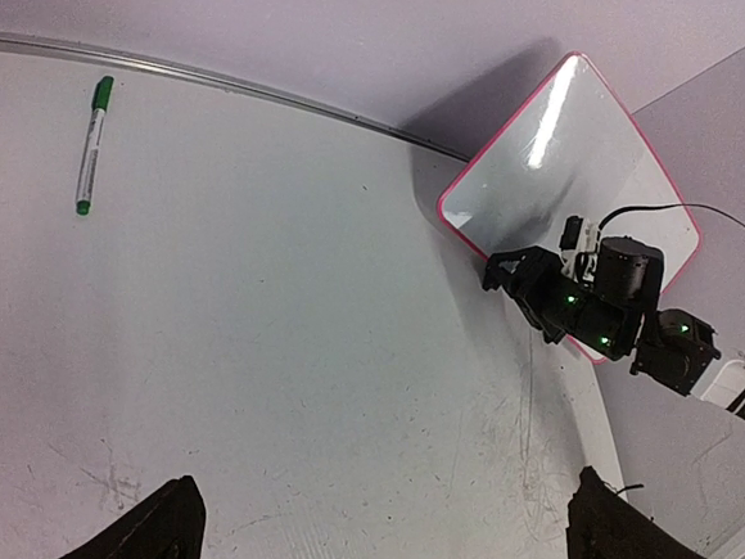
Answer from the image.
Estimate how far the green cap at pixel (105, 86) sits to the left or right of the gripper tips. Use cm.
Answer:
24.6 cm to the left or so.
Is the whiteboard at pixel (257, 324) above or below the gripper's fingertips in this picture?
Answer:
In the picture, the whiteboard at pixel (257, 324) is above the gripper's fingertips.
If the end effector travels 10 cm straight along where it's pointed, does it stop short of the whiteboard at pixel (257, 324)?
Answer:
Yep.
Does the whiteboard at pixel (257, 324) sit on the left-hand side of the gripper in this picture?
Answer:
Yep.
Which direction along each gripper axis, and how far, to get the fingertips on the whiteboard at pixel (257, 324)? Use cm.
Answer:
Move the gripper 10.5 cm to the left, 8.7 cm down and 23.1 cm forward.
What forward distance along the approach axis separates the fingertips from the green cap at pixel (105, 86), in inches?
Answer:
I'd say 11.1 in.
